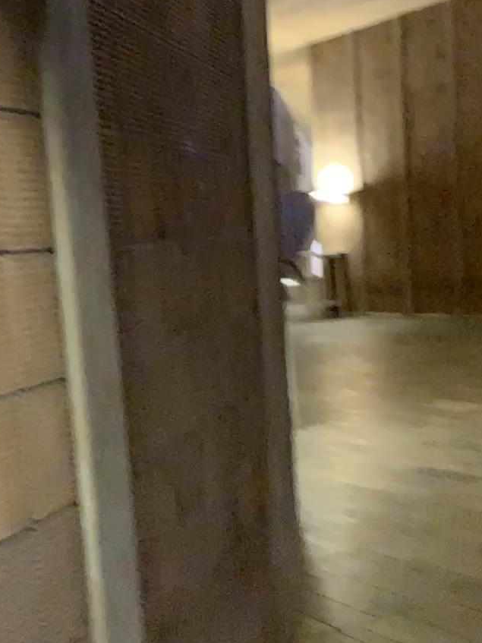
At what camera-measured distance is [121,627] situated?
260cm

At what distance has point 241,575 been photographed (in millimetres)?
4127

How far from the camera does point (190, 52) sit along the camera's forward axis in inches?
141

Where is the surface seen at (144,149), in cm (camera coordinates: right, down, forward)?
(-25, -44, 312)

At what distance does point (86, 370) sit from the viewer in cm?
252

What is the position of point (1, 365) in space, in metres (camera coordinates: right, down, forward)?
(-0.44, 0.08, 2.19)

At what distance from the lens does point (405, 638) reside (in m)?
4.41

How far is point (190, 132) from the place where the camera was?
354 centimetres

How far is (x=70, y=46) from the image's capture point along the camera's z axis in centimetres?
248

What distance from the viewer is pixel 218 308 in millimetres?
3799

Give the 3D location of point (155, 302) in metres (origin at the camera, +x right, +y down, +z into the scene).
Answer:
(-0.22, -0.05, 3.15)

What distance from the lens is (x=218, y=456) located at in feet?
12.4
